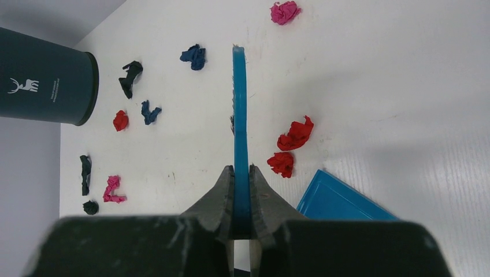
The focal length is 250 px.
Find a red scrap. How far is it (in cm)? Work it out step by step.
Location: (291, 141)
Opposite edges: (282, 150), (310, 119)
Size in pixels = √((310 - 282)² + (150 - 119)²) = 42 px
Physical size ≈ 5.8 cm
Distance = focal length · physical size / size in pixels = 250 · 5.8 / 42 = 34.5 cm
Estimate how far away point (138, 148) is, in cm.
57.5
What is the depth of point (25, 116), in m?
0.65
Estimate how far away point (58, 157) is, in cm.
88.3
